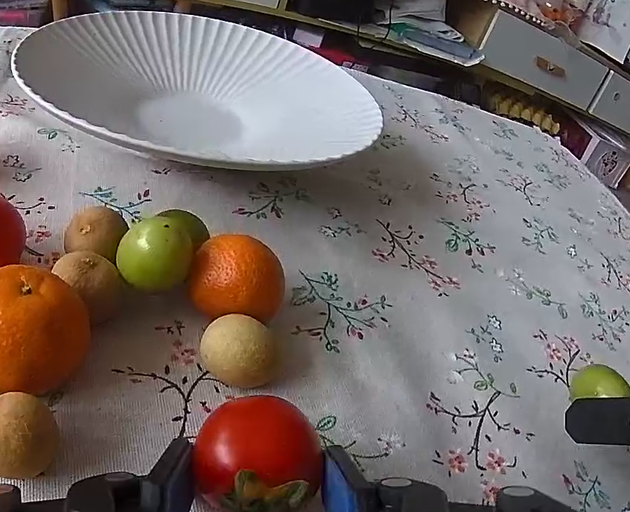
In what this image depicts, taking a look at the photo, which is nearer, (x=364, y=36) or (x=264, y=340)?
(x=264, y=340)

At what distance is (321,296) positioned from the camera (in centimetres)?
24.5

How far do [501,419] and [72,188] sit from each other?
0.23 meters

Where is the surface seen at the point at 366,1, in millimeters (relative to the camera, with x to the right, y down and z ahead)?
(130, -603, 1212)

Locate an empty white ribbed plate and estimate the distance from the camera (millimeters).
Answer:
(273, 63), 371 millimeters

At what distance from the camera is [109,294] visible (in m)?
0.18

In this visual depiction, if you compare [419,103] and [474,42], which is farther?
[474,42]

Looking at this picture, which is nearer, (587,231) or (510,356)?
(510,356)

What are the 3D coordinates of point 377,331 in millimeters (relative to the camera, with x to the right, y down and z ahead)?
(27, 32, 240)

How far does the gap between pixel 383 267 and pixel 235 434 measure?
0.520 feet

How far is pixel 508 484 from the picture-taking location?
200mm

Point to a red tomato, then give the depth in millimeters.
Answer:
(258, 445), 131 millimeters

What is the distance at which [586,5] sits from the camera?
154.6 centimetres

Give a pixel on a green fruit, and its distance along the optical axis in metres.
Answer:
(154, 256), 0.183 metres

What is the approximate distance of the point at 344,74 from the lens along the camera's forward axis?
35.9 cm

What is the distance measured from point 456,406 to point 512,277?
12.7 centimetres

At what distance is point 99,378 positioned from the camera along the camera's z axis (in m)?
0.17

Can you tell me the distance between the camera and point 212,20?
38.0cm

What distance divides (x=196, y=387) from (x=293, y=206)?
0.13 metres

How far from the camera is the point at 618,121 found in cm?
163.3
